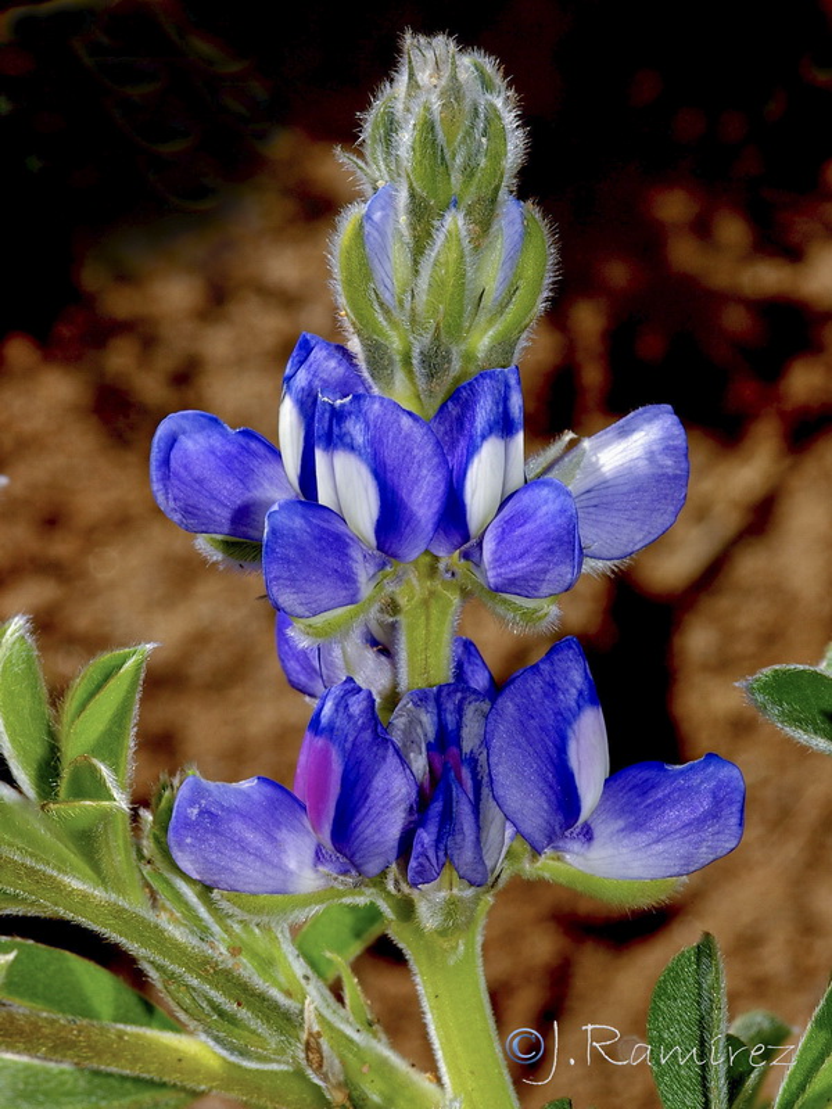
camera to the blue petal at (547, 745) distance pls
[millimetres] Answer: It's roughly 134 mm from the lens.
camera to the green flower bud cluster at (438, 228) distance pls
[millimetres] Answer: It's roughly 133 mm from the lens.
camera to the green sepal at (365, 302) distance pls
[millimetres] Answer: It's roughly 136 mm from the lens.
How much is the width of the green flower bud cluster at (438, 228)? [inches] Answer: Around 0.6 in across.
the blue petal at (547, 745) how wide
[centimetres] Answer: 0.8 cm, roughly.
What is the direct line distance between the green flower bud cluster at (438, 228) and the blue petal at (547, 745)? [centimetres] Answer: Around 3.7 cm.
